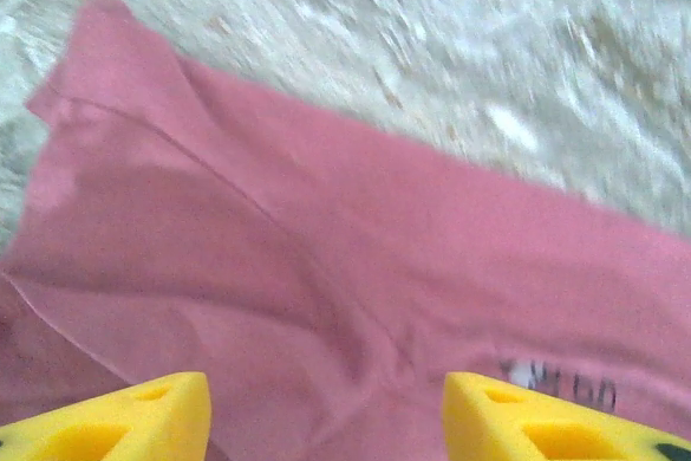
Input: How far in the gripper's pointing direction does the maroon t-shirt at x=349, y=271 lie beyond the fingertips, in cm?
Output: 10.9 cm
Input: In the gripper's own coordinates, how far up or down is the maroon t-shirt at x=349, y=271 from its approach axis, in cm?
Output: Down 3.6 cm
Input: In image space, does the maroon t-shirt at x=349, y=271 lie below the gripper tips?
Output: No
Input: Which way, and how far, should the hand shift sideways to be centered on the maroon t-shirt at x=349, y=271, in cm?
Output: Right 1.1 cm
